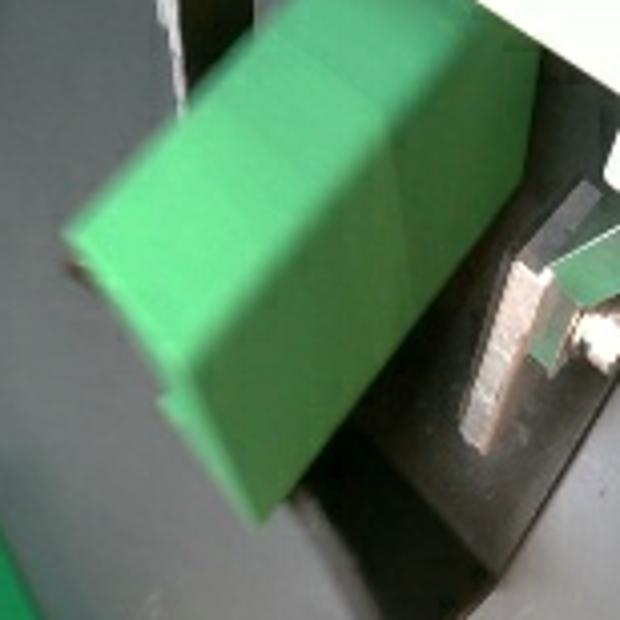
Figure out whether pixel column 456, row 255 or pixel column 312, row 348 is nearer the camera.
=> Looks like pixel column 312, row 348.
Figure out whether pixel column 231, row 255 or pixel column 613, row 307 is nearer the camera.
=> Looks like pixel column 231, row 255.
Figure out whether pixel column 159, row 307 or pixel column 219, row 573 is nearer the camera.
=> Looks like pixel column 159, row 307.
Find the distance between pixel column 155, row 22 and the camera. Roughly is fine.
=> Around 27 cm.
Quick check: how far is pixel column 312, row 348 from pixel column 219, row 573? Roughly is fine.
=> ~14 cm
